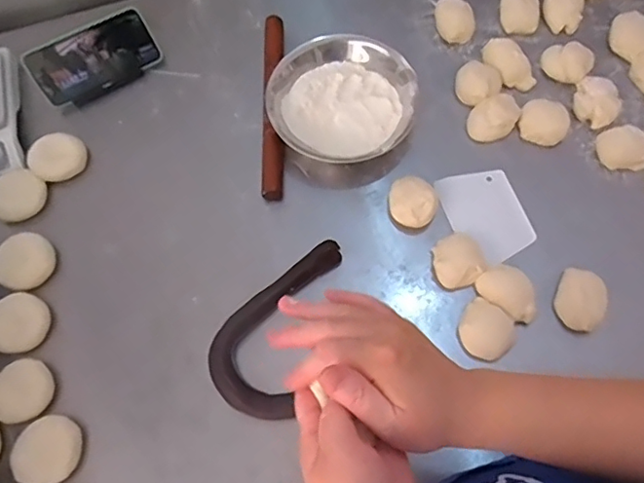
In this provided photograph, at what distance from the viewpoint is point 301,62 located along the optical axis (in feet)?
2.317

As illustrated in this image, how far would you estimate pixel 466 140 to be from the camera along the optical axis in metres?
0.724

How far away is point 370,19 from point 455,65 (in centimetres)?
14.5

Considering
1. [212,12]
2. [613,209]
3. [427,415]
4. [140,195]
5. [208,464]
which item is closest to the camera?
[427,415]

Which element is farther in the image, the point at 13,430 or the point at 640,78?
the point at 640,78

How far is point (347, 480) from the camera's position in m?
0.335

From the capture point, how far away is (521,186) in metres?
0.688

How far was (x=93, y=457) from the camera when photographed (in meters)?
0.610

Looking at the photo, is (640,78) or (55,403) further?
(640,78)

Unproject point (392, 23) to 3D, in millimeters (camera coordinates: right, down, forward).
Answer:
(103, -317, 804)

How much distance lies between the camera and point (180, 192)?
2.405 feet

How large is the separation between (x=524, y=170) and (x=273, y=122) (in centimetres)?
32.4

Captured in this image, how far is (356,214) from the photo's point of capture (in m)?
0.703

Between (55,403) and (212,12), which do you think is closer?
(55,403)

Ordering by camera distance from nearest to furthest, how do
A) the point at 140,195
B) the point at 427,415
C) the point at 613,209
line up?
the point at 427,415 < the point at 613,209 < the point at 140,195

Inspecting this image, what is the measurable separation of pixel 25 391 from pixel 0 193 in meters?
0.252

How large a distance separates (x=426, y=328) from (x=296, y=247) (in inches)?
7.37

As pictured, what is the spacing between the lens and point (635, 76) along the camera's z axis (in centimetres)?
72.9

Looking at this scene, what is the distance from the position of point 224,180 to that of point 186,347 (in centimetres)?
22.0

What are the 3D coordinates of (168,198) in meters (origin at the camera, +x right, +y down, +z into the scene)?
(-0.197, -0.056, 0.730)

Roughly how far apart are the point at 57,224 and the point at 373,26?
1.656 feet

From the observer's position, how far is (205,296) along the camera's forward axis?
2.210ft

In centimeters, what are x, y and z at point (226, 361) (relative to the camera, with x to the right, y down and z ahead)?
(-10.2, 13.0, 60.8)
